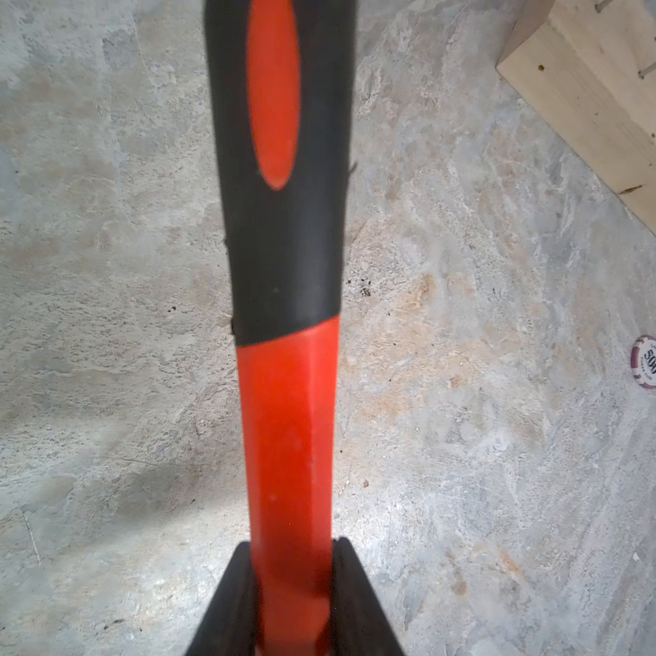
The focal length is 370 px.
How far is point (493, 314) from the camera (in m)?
0.249
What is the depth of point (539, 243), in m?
0.266
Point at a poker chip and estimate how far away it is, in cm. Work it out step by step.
Pixel: (648, 364)
Opposite edges: (648, 335), (648, 388)
Size in the image = 388 − 335 = 53 px
Physical size ≈ 4.0 cm
Depth = focal length × physical size / size in the image = 370 × 4.0 / 53 = 27.9 cm
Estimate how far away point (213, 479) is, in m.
0.188
